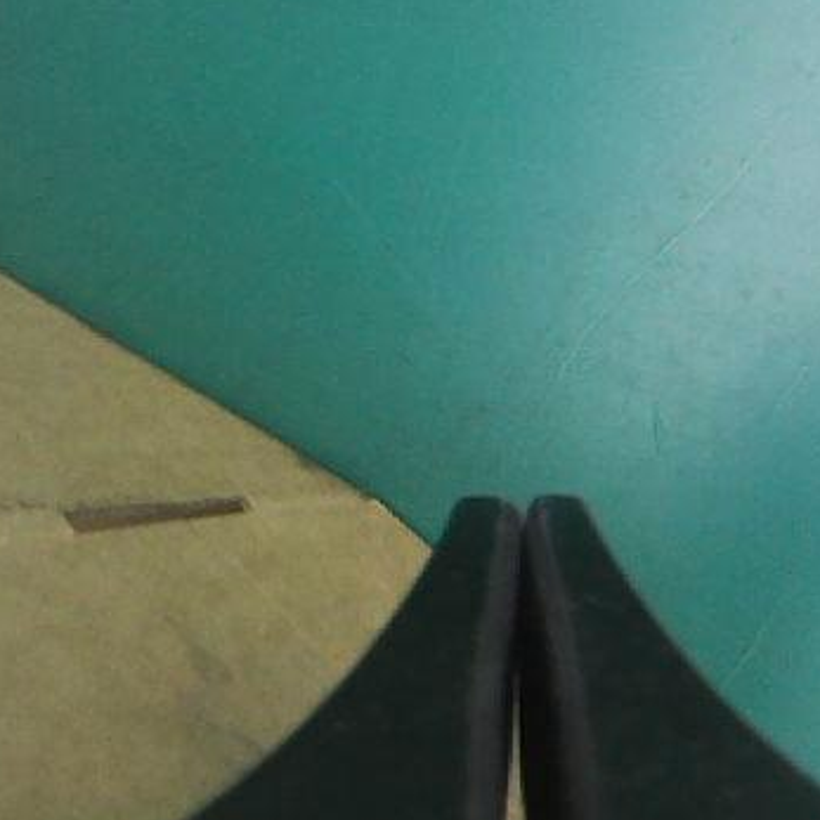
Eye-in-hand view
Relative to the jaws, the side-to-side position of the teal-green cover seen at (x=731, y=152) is 52 mm to the right.
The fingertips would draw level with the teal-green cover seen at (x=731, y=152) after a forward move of 166 mm.
